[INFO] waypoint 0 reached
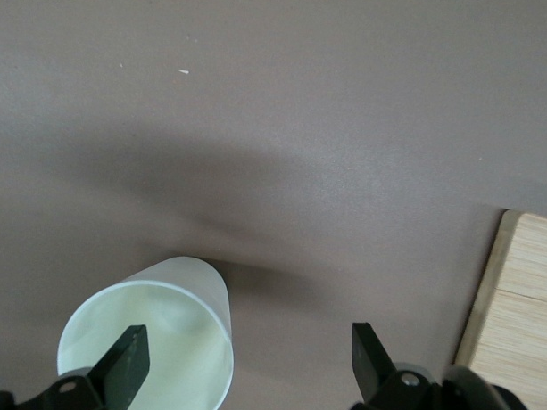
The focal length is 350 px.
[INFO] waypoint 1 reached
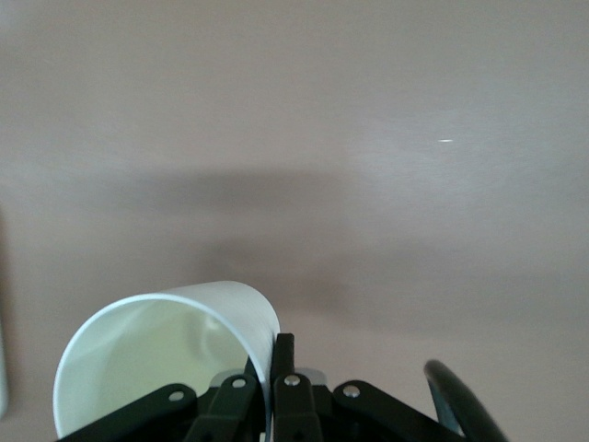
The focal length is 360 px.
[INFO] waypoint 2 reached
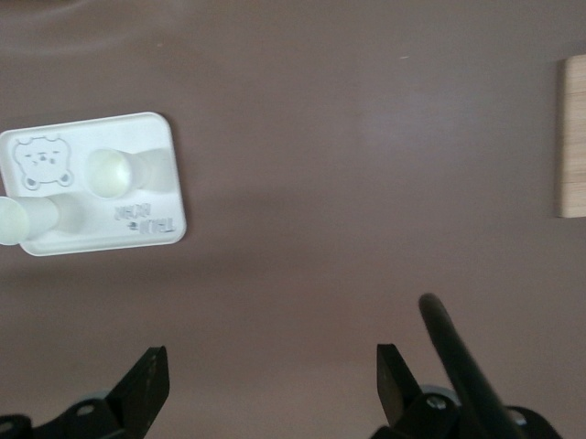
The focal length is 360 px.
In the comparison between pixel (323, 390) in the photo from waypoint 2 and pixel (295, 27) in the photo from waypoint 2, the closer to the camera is pixel (295, 27) in the photo from waypoint 2.
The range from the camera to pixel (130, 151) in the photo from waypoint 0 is 8.6 inches.
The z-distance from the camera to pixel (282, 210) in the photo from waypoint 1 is 10.9 inches.
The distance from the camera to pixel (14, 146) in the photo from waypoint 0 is 8.5 inches.
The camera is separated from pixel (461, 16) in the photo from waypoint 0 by 8.5 inches.
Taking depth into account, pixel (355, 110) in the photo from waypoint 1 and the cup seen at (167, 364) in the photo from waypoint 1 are 8.1 inches apart.
